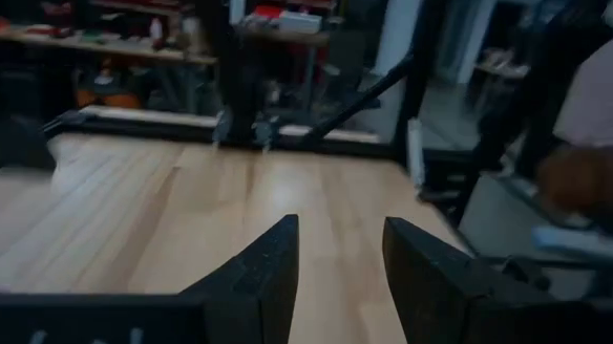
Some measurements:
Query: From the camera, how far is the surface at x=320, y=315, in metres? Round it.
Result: 0.35
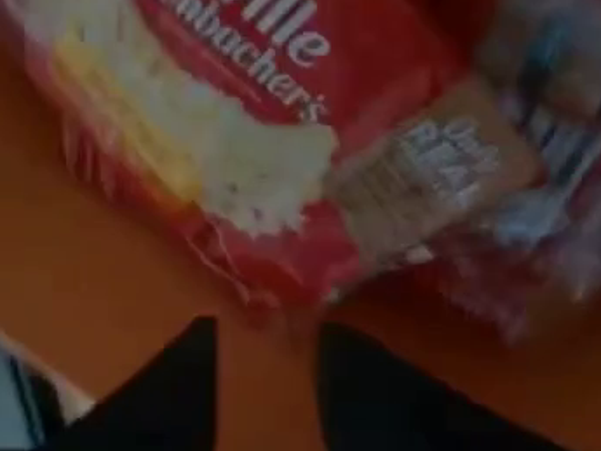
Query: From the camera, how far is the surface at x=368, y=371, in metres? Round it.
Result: 0.08
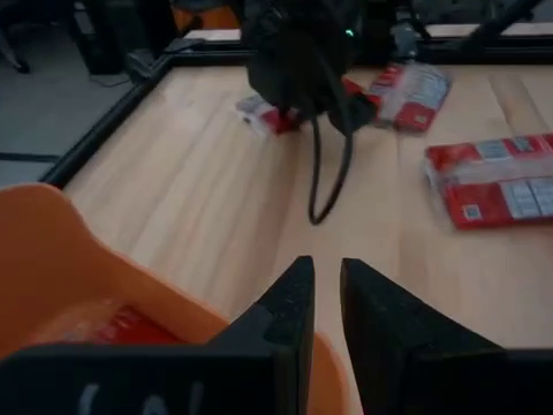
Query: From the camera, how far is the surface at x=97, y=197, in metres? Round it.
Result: 0.42
